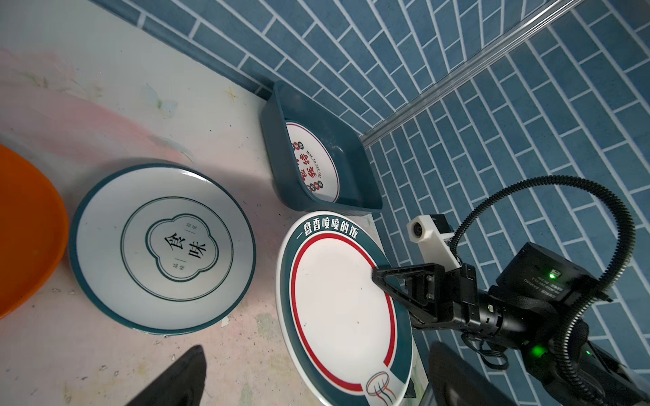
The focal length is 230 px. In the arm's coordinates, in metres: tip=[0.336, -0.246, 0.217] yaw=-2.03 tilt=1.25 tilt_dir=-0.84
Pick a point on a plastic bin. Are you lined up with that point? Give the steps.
Plastic bin: pixel (281, 151)
Spot straight below the gripper: (145, 377)
Offset right in the image ~ 0.077 m
Offset up in the image ~ 0.312 m
Image right, in the arm's axes = (cos(yaw), sin(yaw)) = (cos(-2.03), sin(-2.03)) = (-0.443, -0.896)
Image up, in the arm's axes = (-sin(yaw), cos(yaw)) = (0.896, -0.443)
Move = offset right * image right + offset up * image up = 0.077 * (-0.443, -0.896) + 0.312 * (0.896, -0.443) = (0.245, -0.207) m
Target = tip + move = (0.336, -0.246) + (0.245, -0.207) = (0.581, -0.453) m
Distance to move = sqrt(0.245**2 + (-0.207)**2) = 0.321 m
Lined up (within 0.02 m)? 0.321 >= 0.02, so no
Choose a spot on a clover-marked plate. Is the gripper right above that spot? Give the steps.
Clover-marked plate: pixel (161, 246)
Spot straight below the gripper: (145, 377)
Offset right in the image ~ -0.028 m, after correcting for the viewing angle (in raw pixels, the point is right of the landing spot)
Offset up in the image ~ 0.112 m
Image right, in the arm's axes = (cos(yaw), sin(yaw)) = (cos(-2.03), sin(-2.03)) = (-0.443, -0.896)
Image up, in the arm's axes = (-sin(yaw), cos(yaw)) = (0.896, -0.443)
Move = offset right * image right + offset up * image up = -0.028 * (-0.443, -0.896) + 0.112 * (0.896, -0.443) = (0.113, -0.025) m
Target = tip + move = (0.336, -0.246) + (0.113, -0.025) = (0.449, -0.271) m
Distance to move = sqrt(0.113**2 + (-0.025)**2) = 0.116 m
Lined up (within 0.02 m)? 0.116 >= 0.02, so no
